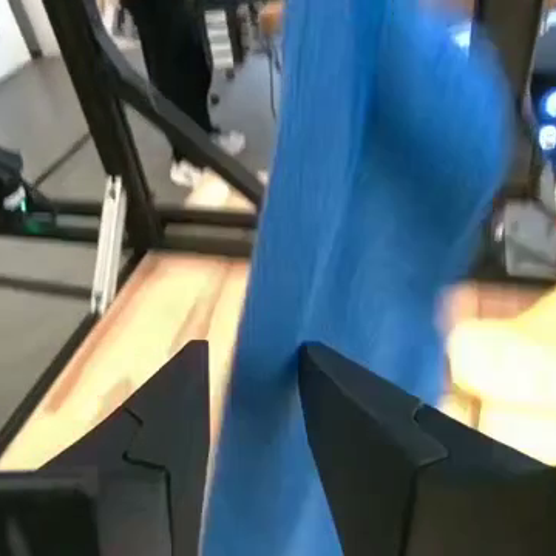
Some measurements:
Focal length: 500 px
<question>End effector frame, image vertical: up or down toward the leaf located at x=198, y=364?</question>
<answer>Can't see any leaf</answer>
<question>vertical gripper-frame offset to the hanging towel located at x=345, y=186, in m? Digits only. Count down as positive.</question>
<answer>-0.04</answer>
